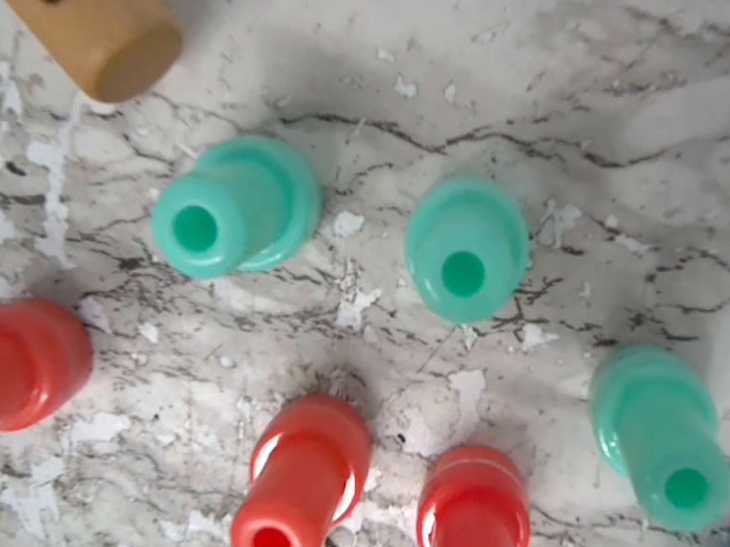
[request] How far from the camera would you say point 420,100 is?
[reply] approximately 142 mm
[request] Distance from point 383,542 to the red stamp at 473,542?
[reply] approximately 44 mm
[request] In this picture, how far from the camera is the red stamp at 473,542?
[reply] approximately 129 mm
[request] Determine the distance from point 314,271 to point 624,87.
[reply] approximately 81 mm
